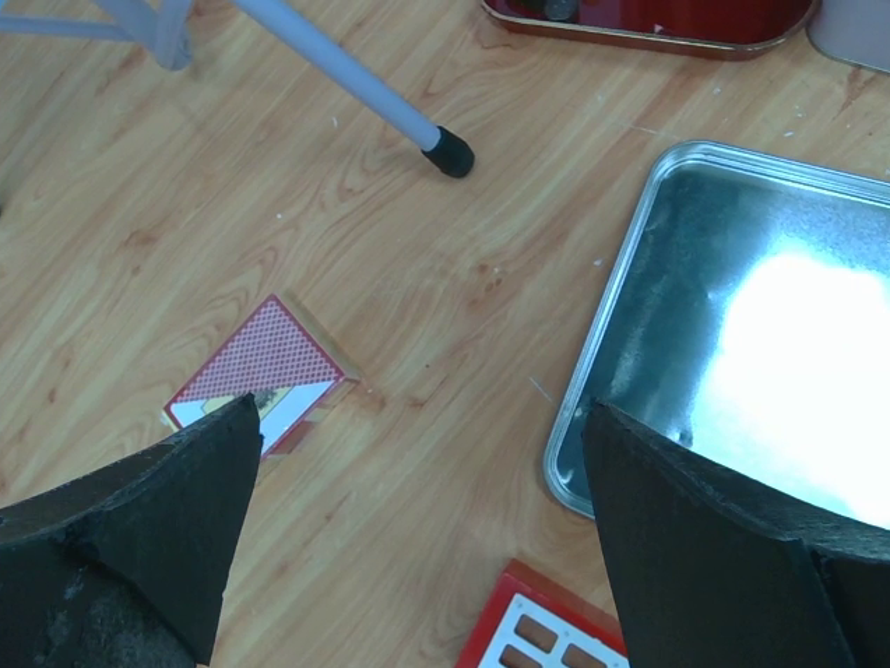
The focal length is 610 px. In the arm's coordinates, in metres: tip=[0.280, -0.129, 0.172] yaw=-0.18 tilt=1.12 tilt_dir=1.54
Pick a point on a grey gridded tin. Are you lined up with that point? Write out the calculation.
Grey gridded tin: at (795, 343)
Going straight down, the gripper lands at: (518, 440)
Error right in the image ≈ 0.126 m
Error up in the image ≈ 0.042 m
Image right, in the arm's axes = (cos(yaw), sin(yaw)) = (cos(-0.18), sin(-0.18)) = (0.984, -0.179)
Image up, in the arm's axes = (-sin(yaw), cos(yaw)) = (0.179, 0.984)
Move = error right × image right + error up × image up = 0.126 × (0.984, -0.179) + 0.042 × (0.179, 0.984) = (0.132, 0.019) m
Target = tip + move = (0.280, -0.129) + (0.132, 0.019) = (0.412, -0.110) m
Length of the move = √(0.132² + 0.019²) = 0.133 m
Lined up (within 0.02 m)? 0.133 ≥ 0.02, so no
